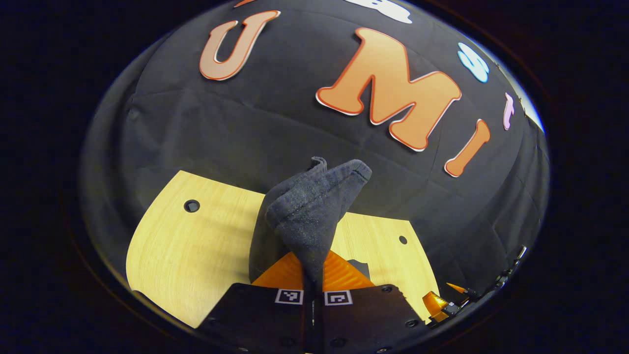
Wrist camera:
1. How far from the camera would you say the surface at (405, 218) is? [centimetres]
66.4 centimetres, roughly.
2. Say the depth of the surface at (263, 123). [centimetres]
I'd estimate 37.9 centimetres.
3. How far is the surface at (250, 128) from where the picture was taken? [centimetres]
38.7 centimetres.
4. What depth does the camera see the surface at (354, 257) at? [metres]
0.450 metres from the camera.
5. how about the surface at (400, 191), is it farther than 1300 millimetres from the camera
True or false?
false
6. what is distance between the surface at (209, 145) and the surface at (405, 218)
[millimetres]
896 millimetres or so.
